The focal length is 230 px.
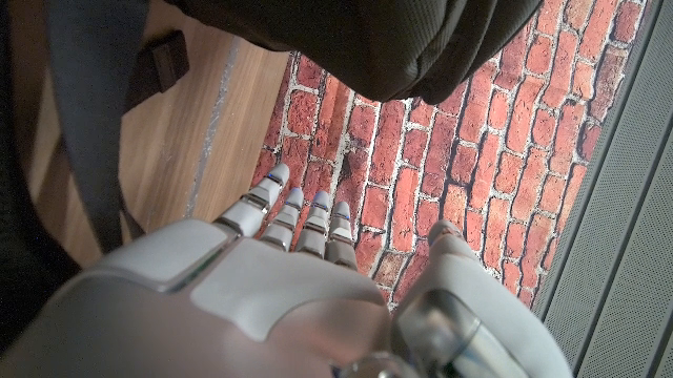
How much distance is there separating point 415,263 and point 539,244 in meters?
0.372

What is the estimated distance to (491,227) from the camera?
1.967ft

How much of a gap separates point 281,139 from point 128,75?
16.55 inches

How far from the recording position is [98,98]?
0.268 ft

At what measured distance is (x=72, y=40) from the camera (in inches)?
2.85

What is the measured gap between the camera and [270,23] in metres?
0.100

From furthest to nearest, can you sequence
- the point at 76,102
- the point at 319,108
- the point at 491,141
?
the point at 491,141, the point at 319,108, the point at 76,102

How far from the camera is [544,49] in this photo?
0.584 meters

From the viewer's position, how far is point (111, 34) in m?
0.083

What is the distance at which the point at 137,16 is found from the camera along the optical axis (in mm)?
90

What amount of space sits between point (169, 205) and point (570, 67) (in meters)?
0.891

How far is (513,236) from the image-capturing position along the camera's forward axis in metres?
0.615

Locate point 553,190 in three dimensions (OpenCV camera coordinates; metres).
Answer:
(0.563, -0.016, 0.616)

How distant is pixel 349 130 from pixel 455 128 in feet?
0.879

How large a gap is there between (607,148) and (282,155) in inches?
65.63

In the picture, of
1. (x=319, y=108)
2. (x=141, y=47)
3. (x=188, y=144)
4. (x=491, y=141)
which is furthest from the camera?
(x=491, y=141)

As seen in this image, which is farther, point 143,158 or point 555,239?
point 555,239

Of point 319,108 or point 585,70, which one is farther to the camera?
point 585,70

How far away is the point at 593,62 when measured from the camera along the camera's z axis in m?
0.602

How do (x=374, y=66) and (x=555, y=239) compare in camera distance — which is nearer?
(x=374, y=66)

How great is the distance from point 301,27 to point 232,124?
0.808 feet

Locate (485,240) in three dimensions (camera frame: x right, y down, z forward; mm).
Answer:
(369, 103, 595)

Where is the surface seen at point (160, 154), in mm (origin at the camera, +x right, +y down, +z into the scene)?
(-141, -31, 183)
